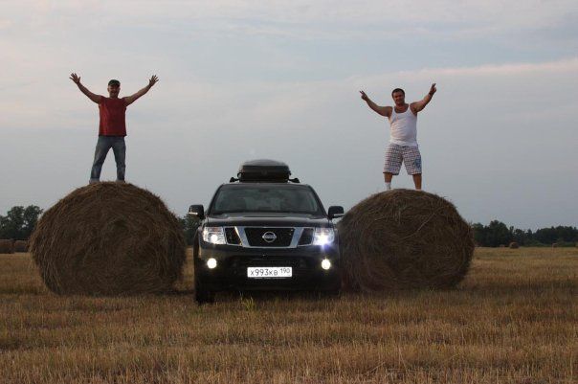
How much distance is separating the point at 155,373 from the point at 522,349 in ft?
9.65

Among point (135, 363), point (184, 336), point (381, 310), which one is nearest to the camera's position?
point (135, 363)

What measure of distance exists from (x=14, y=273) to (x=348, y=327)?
1145 cm

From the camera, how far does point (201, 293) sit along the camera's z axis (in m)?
10.6

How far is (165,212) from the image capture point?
1220 cm

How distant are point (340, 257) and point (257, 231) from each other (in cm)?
117

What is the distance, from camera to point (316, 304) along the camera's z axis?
10.1m

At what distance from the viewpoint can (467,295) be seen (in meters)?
11.2

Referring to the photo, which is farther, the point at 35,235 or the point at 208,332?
the point at 35,235

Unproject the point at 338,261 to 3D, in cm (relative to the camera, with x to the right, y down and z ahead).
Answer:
(63, 89, 1072)

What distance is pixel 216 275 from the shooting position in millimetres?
10344

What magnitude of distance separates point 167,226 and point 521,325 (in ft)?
18.8

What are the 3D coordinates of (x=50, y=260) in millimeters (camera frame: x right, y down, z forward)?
(-3471, 1002, 12172)

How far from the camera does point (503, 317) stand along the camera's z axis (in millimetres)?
8781

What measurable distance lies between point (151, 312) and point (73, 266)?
311cm

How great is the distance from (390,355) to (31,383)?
8.52ft

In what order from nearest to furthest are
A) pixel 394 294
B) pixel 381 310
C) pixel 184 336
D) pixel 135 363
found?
pixel 135 363 → pixel 184 336 → pixel 381 310 → pixel 394 294

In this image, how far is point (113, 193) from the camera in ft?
40.0

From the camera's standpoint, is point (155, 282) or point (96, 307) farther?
point (155, 282)

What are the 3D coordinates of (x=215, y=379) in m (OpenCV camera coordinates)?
(-0.49, 1.24, 5.55)

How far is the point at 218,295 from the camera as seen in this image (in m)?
12.1

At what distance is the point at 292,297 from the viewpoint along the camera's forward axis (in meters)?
11.3

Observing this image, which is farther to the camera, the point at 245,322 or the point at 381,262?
the point at 381,262
